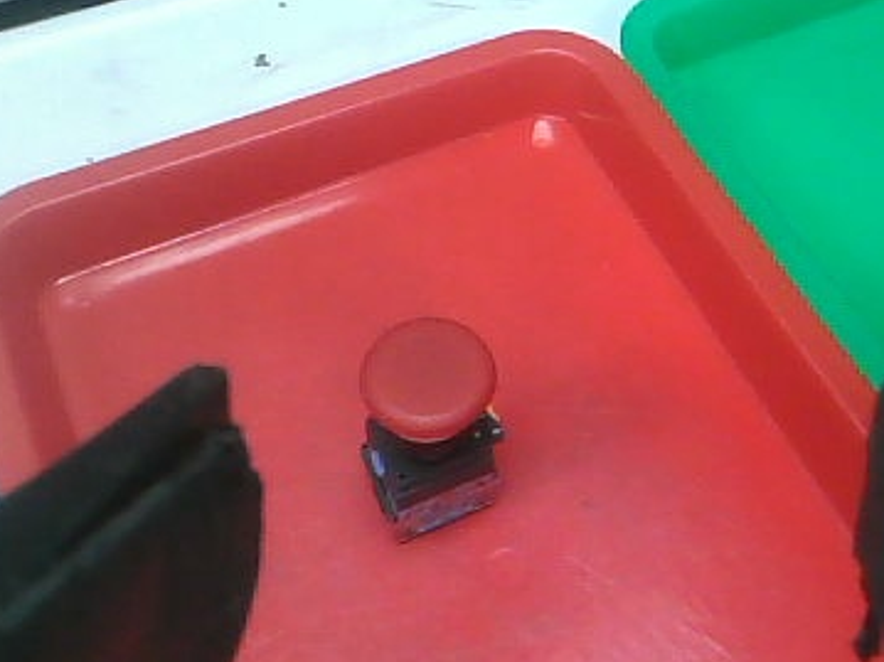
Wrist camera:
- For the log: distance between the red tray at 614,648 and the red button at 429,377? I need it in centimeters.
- About 10.7 centimetres
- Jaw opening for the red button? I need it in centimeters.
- About 3.7 centimetres
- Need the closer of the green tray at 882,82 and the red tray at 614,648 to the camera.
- The red tray
